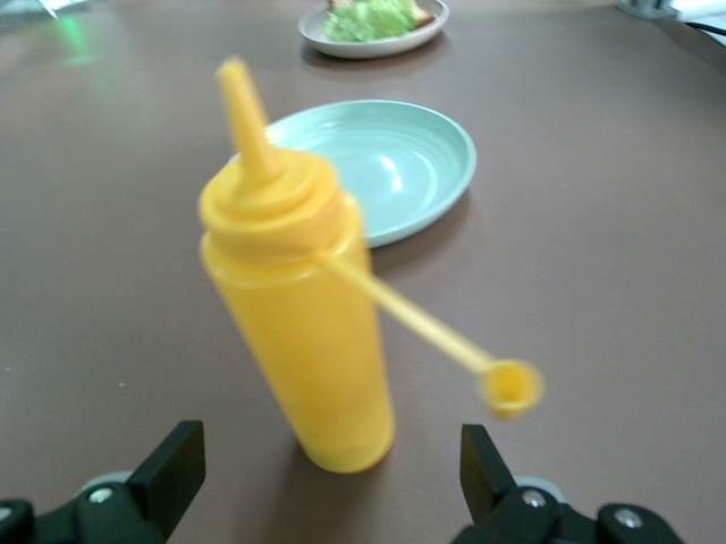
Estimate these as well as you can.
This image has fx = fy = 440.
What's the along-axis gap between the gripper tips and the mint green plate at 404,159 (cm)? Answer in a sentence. The forward distance from the fingertips along the gripper's pointing direction to the mint green plate at 404,159 is 23.0 centimeters.
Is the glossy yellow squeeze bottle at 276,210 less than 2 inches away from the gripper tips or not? no
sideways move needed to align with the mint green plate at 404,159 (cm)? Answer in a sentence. Laterally, the mint green plate at 404,159 lies away from the gripper tips by 4.6 centimeters to the right.
